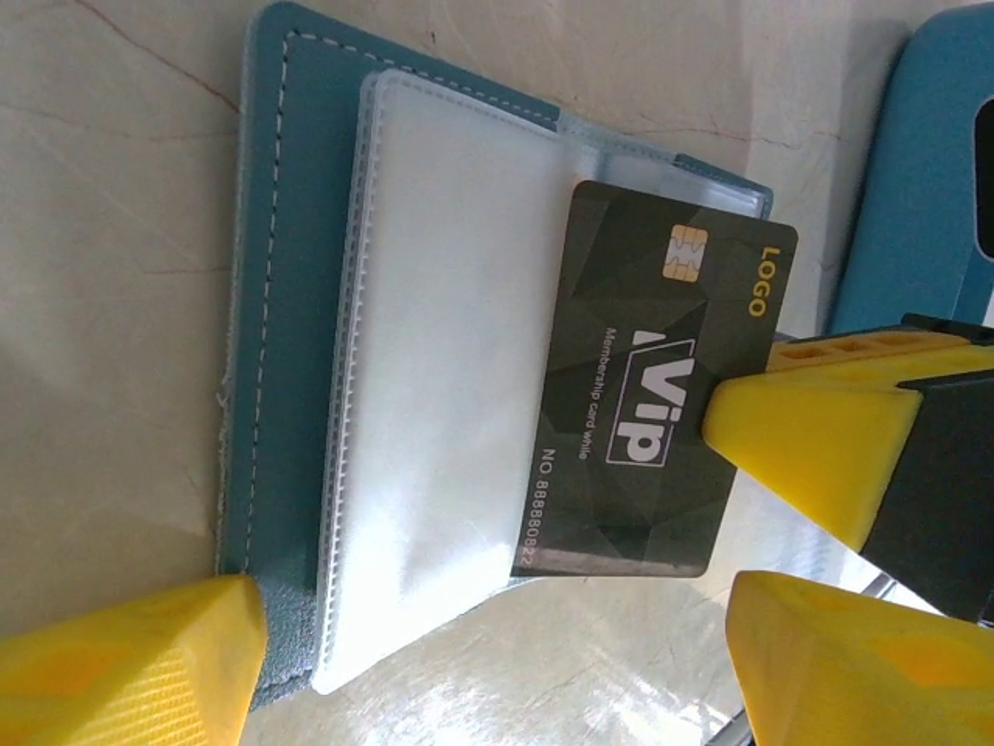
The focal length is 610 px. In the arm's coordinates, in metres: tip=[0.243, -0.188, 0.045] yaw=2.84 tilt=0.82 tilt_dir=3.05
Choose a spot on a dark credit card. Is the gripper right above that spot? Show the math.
Dark credit card: pixel (645, 381)
Spot straight below the gripper: (414, 557)
Offset right in the picture ≈ 0.056 m
Offset up in the picture ≈ 0.021 m
Picture right, in the arm's axes = (cos(yaw), sin(yaw)) = (cos(2.84), sin(2.84)) = (-0.955, 0.297)
Picture up, in the arm's axes = (-sin(yaw), cos(yaw)) = (-0.297, -0.955)
Move = offset right × picture right + offset up × picture up = 0.056 × (-0.955, 0.297) + 0.021 × (-0.297, -0.955) = (-0.060, -0.003) m
New position = tip + move = (0.243, -0.188) + (-0.060, -0.003) = (0.183, -0.191) m
Distance to move = √((-0.060)² + (-0.003)²) = 0.060 m
Lined up (within 0.02 m)? 0.060 ≥ 0.02, so no
